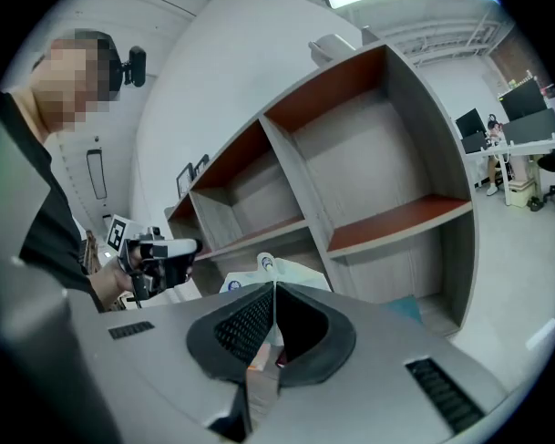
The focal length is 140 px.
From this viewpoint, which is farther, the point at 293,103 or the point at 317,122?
the point at 317,122

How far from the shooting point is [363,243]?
18.5 cm

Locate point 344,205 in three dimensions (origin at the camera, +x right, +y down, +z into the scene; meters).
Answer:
(0.160, -0.038, 0.305)

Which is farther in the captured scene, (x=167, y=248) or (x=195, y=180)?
(x=195, y=180)

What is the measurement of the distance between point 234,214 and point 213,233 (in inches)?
4.54

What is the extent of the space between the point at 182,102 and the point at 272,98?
0.632 meters

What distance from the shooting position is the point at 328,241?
0.253 metres

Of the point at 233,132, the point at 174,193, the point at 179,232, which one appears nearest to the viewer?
the point at 233,132

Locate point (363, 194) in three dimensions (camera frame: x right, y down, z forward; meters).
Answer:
(0.194, -0.061, 0.279)

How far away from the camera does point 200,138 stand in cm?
49.6

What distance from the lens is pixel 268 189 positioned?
0.394 m

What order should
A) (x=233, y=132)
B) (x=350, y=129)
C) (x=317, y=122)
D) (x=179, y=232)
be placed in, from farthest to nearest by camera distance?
(x=179, y=232) > (x=233, y=132) > (x=317, y=122) > (x=350, y=129)

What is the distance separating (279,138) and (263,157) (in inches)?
6.24

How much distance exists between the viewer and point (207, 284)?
0.603 metres

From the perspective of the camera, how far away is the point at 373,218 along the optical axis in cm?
26.1

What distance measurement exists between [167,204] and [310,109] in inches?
40.73

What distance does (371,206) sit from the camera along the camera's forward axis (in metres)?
0.276

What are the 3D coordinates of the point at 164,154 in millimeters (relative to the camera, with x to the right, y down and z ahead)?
(-757, -445, 708)

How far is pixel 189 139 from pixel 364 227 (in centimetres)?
78.3

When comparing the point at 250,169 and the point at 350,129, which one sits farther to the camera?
the point at 250,169

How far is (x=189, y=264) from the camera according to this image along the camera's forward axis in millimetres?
238

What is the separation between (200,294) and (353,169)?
759mm

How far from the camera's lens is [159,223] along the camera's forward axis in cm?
100.5
